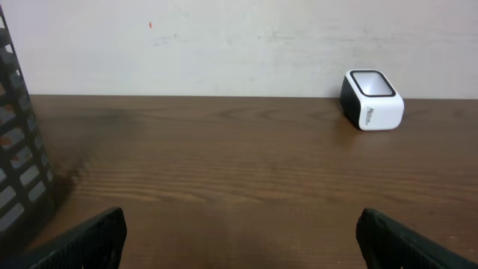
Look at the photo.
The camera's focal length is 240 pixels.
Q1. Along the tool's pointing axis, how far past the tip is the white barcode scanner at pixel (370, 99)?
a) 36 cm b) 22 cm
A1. a

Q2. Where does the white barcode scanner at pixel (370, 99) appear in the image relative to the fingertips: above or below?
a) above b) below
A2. a

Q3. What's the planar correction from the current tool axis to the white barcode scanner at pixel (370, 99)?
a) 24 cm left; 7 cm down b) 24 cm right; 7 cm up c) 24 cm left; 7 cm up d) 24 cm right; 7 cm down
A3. d

